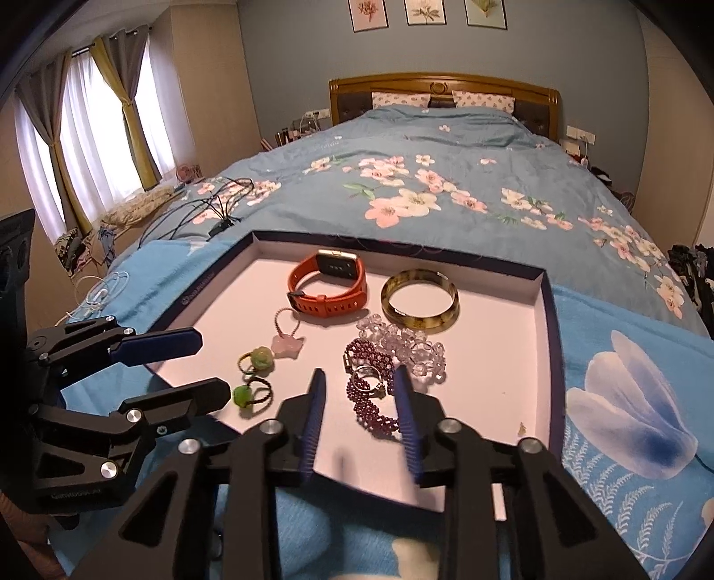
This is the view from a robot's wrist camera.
Operator: What's the depth of point (334, 429) in this frame? Don't use digits.
Robot: Fifteen centimetres.
Operator: Please report the distance between the lens and point (316, 221). Don't use digits.
Robot: Forty-six centimetres.
Operator: Which of point (242, 319) and point (466, 116) is at the greater distance from the camera?
Robot: Point (466, 116).
Operator: Please tell me the depth of point (139, 415) as seen from the camera. Don't use digits.
Robot: Eight centimetres.
Operator: Figure out whether point (261, 127) or point (508, 136) is nearer the camera.
Robot: Point (508, 136).
Operator: I'm wondering how far point (316, 221) is from point (139, 415). Don't use digits.
Robot: Forty-three centimetres.
Operator: What's the as-the-crow-flies distance from point (242, 319) to point (334, 429)? Don't use digits.
Robot: Thirteen centimetres.
